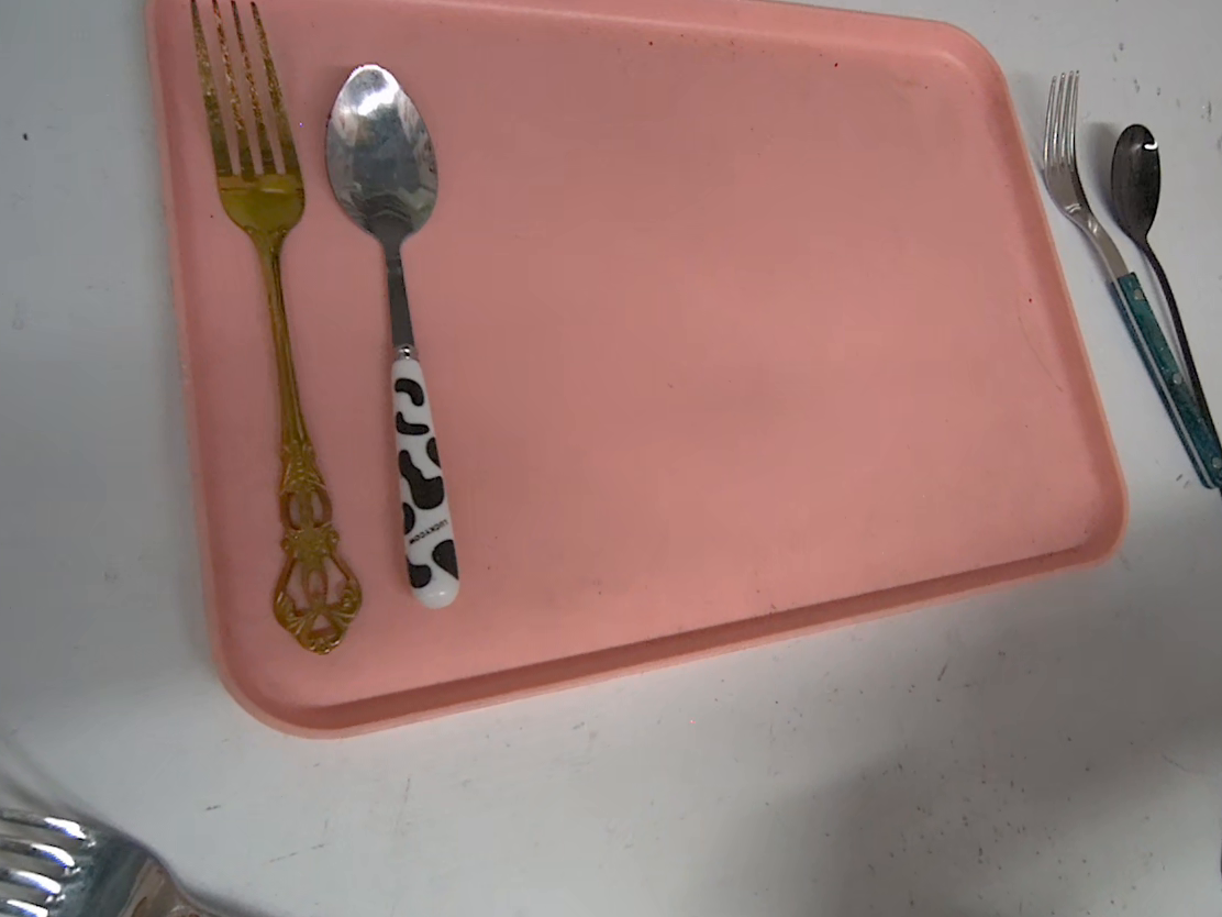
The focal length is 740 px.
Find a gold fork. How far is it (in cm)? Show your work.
Position in the image: (260, 189)
Opposite edges: (233, 1), (324, 652)
Size in pixels = √((324 − 233)² + (652 − 1)²) = 657 px
True size ≈ 22.4 cm
Depth = focal length × true size / size in pixels = 740 × 22.4 / 657 = 25.2 cm
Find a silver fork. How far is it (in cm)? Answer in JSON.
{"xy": [56, 872], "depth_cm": 20.7}
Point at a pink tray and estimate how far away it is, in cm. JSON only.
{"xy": [766, 405], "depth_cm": 31.1}
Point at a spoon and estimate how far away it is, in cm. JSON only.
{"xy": [378, 143], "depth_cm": 26.6}
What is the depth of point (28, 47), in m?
0.249
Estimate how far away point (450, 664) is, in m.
0.251
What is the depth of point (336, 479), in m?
0.251
